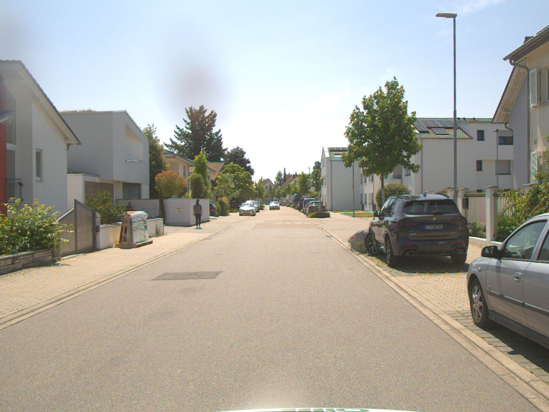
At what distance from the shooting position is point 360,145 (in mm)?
18402

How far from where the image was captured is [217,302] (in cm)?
877

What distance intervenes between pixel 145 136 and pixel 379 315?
40.4 m

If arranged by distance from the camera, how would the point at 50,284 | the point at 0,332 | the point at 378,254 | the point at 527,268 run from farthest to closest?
the point at 378,254, the point at 50,284, the point at 0,332, the point at 527,268

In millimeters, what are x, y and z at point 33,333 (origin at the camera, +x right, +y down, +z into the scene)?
(-3051, 1532, 7145)

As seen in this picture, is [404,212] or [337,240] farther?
[337,240]

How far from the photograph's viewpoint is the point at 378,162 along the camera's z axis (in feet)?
59.6

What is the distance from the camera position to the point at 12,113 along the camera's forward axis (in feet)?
74.3

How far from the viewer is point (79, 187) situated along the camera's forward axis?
3136 cm

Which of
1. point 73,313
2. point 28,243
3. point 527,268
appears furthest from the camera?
point 28,243

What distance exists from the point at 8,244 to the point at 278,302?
26.0ft

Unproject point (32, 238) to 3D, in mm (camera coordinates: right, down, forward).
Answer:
(-6137, 784, 14335)

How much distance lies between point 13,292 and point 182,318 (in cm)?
419

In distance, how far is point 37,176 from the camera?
75.9 feet

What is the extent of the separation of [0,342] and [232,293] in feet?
13.0

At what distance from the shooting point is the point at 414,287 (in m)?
10.1

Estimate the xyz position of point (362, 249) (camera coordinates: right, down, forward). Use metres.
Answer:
(2.78, 1.30, 17.37)

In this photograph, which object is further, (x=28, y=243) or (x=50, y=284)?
(x=28, y=243)

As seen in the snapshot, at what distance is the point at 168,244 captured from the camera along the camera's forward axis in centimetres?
2270

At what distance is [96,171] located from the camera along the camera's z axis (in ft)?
112

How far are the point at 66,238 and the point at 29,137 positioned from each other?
8.39 m

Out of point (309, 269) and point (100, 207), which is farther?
point (100, 207)

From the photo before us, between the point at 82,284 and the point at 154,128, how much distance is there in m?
36.0
